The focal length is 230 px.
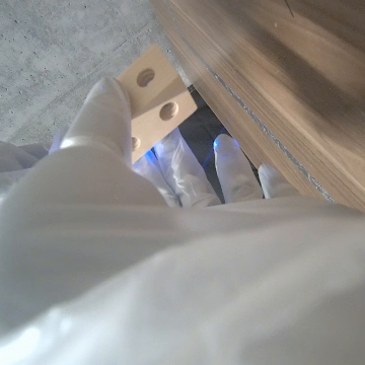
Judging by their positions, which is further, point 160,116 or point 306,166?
point 306,166

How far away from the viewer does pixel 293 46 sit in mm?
169

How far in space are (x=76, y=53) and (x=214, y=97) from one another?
0.419m

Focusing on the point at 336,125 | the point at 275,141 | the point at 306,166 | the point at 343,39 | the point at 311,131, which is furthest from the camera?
the point at 275,141

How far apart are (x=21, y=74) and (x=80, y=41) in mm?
181

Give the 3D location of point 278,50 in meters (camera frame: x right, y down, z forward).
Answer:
(0.084, -0.105, 0.191)

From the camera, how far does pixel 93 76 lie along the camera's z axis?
0.738 m

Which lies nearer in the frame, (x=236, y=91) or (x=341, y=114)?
(x=341, y=114)

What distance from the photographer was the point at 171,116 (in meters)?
0.135

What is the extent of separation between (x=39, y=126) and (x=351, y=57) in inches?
34.34

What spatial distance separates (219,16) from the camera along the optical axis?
266 mm

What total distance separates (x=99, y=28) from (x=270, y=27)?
24.45 inches

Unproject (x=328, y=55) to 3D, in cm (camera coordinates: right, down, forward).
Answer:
(9.5, -7.6, 14.1)

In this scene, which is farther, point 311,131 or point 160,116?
point 311,131

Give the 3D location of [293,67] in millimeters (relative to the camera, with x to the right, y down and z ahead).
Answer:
(94, -89, 184)

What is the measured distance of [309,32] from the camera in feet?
0.478

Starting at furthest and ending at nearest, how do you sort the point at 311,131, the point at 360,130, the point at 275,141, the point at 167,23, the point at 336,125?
the point at 167,23
the point at 275,141
the point at 311,131
the point at 336,125
the point at 360,130

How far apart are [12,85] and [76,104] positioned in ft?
0.529

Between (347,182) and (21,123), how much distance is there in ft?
2.873

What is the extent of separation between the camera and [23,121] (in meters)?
0.756

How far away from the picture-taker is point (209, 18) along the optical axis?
0.301m

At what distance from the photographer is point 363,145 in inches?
6.09

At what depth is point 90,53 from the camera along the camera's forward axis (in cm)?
69.1
